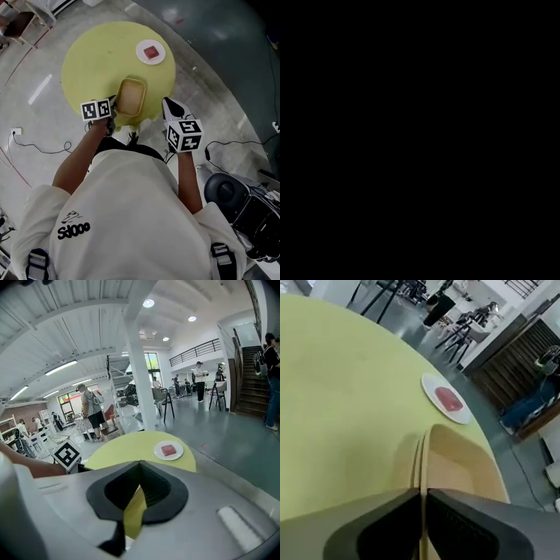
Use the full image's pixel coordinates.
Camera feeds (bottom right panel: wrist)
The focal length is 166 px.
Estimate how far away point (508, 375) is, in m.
2.996
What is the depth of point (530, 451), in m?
2.481
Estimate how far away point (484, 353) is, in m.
2.388
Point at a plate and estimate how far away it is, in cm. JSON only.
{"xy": [431, 383], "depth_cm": 37.4}
